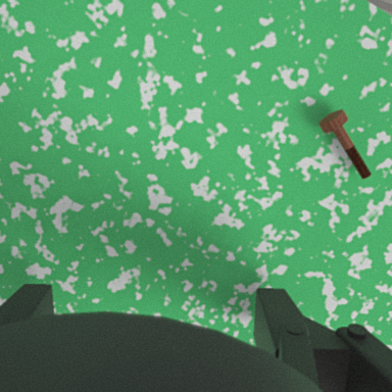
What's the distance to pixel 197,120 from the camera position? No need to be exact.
11 centimetres

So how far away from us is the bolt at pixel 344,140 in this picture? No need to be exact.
11 centimetres

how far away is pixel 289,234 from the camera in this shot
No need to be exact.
12 centimetres

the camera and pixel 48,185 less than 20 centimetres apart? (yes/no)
yes

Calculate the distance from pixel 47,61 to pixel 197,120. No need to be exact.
4 centimetres

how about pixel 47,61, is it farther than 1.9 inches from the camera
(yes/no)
yes

